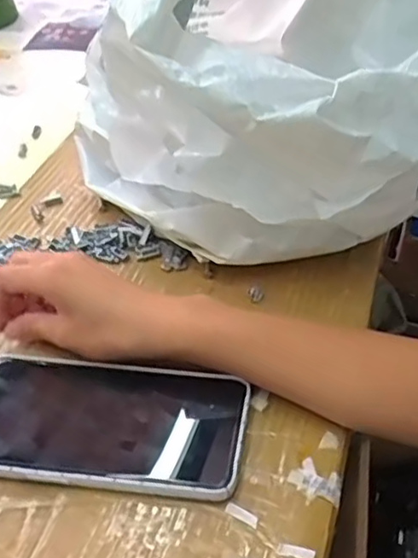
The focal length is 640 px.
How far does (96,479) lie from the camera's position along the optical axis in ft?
1.163

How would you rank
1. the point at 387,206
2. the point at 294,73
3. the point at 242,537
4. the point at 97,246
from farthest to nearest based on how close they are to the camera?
the point at 97,246
the point at 387,206
the point at 294,73
the point at 242,537

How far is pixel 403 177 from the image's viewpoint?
0.412 metres

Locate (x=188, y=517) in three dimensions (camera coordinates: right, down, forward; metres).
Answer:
(-0.010, 0.127, 0.346)

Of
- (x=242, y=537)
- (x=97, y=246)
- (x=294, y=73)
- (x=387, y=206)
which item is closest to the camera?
(x=242, y=537)

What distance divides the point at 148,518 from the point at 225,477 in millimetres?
45

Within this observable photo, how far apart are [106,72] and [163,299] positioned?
16.6cm

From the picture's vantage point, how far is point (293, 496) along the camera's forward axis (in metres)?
0.350

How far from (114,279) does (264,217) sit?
0.332 ft

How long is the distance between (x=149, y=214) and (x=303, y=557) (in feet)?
0.831

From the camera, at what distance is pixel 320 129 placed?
1.205ft

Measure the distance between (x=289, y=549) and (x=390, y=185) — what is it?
0.232 metres

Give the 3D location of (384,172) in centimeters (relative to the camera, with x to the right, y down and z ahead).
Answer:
(11.3, -6.8, 40.5)

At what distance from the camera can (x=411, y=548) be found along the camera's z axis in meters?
0.887

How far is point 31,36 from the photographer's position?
83.9 centimetres

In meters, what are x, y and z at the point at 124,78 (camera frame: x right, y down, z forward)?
(-0.058, -0.138, 0.447)

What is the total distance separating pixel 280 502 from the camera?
0.349 meters

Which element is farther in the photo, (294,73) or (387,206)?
(387,206)

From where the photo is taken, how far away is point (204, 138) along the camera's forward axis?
432 mm

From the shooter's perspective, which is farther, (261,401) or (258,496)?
(261,401)

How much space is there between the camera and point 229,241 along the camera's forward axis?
457 mm

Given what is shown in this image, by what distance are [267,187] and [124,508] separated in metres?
0.211

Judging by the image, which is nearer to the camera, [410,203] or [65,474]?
[65,474]
